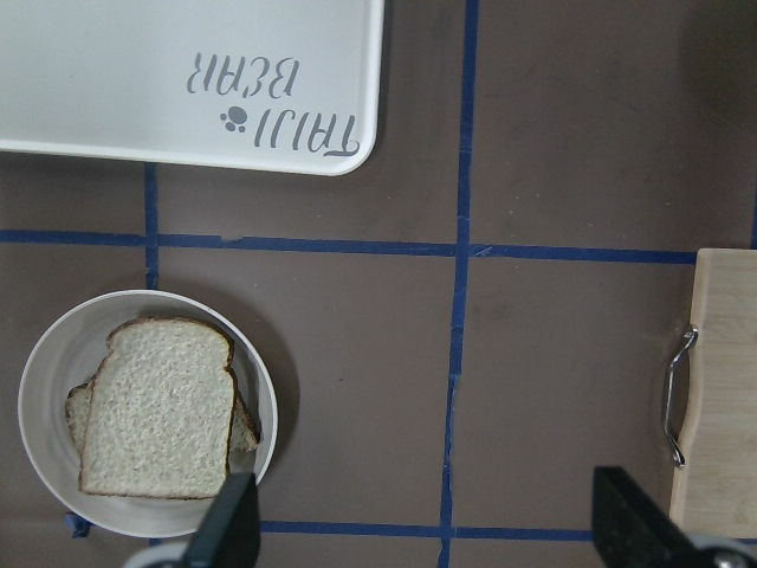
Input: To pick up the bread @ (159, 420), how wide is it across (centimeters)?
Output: It's about 10.2 cm across.
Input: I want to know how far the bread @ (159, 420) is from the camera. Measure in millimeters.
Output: Roughly 408 mm from the viewpoint.
